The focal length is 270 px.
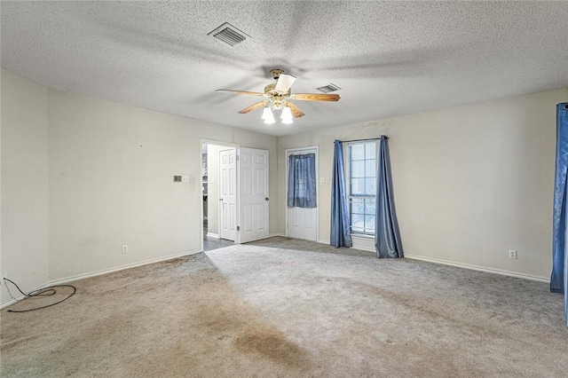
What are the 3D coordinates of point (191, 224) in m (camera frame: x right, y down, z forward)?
(-1.71, 0.66, 4.89)

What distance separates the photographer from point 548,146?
11.2ft

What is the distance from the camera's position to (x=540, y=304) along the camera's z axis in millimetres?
2793

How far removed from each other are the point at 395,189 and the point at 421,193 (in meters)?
0.43

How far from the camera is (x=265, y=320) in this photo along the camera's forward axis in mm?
2482

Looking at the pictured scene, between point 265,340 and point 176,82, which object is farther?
point 176,82

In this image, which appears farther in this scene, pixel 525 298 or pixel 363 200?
pixel 363 200

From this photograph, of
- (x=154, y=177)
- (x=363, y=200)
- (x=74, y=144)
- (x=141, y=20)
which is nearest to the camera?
(x=141, y=20)

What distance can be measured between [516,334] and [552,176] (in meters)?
2.33

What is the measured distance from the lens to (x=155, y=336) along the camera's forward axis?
7.29 feet

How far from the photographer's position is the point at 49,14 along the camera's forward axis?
1.93 metres

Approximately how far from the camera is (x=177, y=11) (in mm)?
1895

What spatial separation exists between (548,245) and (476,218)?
815 mm

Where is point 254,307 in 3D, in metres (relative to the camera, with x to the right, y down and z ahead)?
(-0.31, 1.23, 2.75)

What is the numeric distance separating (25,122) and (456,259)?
19.8 feet

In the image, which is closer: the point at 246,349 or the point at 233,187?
the point at 246,349

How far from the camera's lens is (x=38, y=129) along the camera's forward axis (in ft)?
10.5

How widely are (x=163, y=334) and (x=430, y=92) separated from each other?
4.07m

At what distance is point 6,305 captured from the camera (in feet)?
8.98

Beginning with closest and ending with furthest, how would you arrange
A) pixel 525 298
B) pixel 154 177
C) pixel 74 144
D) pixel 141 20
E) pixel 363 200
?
1. pixel 141 20
2. pixel 525 298
3. pixel 74 144
4. pixel 154 177
5. pixel 363 200

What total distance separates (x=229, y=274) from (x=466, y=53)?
3.72 metres

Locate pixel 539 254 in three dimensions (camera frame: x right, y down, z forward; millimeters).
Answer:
(3356, 858, 3496)

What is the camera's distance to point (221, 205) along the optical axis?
6.14m
